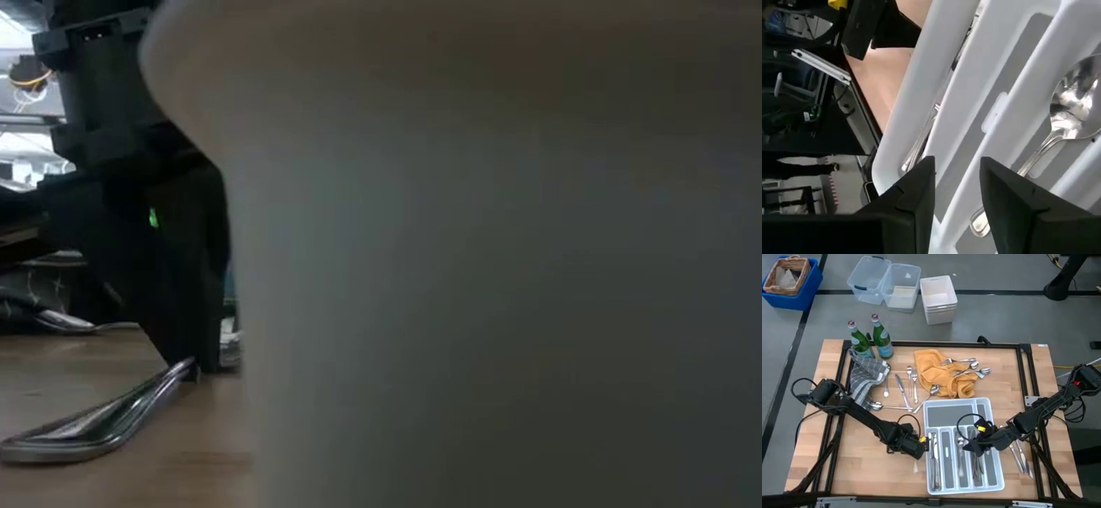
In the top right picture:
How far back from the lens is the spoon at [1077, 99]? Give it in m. about 0.139m
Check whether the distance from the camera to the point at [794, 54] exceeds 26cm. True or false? true
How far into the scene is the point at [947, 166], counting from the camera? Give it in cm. about 26.1cm
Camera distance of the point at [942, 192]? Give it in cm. about 26.7cm
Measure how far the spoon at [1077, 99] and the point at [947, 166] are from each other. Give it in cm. about 15.5cm
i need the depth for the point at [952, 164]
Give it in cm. about 25.5cm
